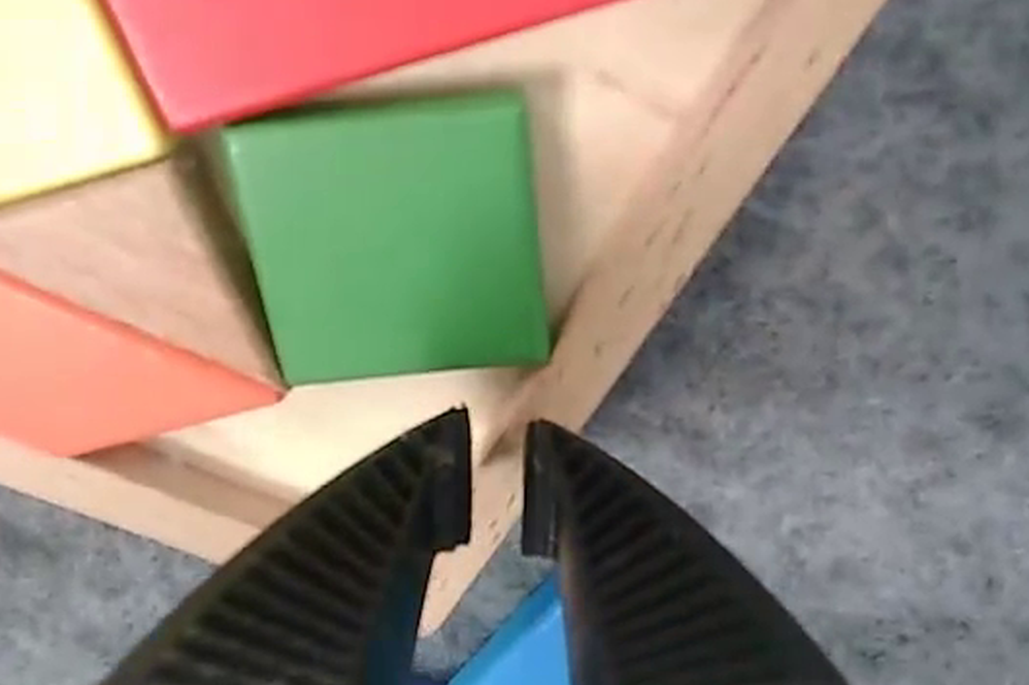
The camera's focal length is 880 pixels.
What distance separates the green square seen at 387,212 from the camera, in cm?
Looks like 10.8 centimeters.
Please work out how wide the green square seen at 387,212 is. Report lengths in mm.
Around 36 millimeters across.
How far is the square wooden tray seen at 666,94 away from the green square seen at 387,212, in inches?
Looks like 1.4 inches.
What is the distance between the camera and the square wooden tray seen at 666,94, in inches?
The camera is 4.2 inches from the square wooden tray seen at 666,94.
